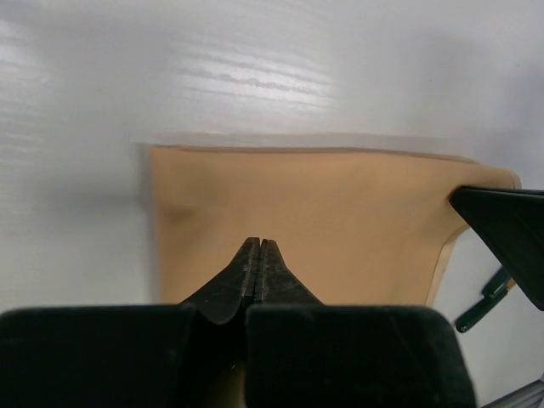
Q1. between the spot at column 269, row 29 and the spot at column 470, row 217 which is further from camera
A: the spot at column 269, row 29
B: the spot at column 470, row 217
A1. B

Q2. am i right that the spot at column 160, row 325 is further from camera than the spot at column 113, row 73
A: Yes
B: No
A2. B

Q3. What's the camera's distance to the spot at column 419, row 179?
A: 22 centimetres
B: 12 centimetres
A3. A

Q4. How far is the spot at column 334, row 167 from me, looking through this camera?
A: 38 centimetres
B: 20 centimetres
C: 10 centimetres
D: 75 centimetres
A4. B

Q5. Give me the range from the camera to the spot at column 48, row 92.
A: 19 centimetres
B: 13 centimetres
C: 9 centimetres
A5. B

